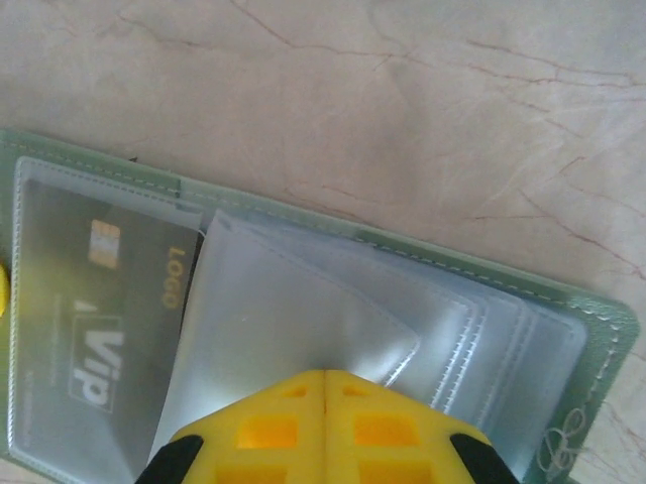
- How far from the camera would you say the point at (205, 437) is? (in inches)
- About 2.5 in from the camera.
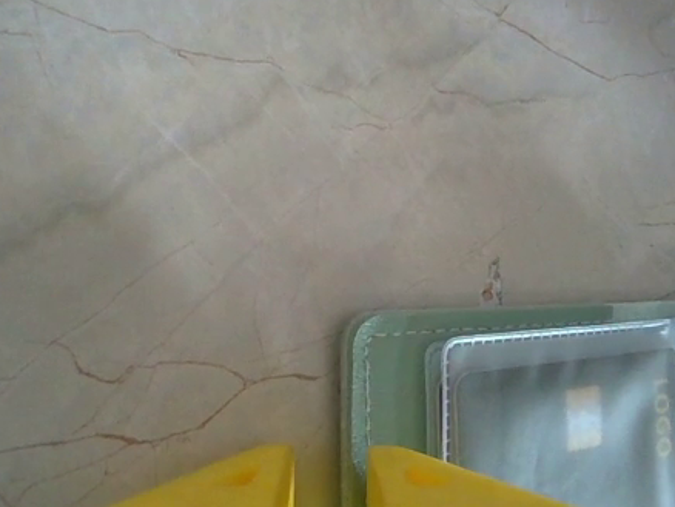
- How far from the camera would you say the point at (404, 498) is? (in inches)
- About 2.8 in from the camera.
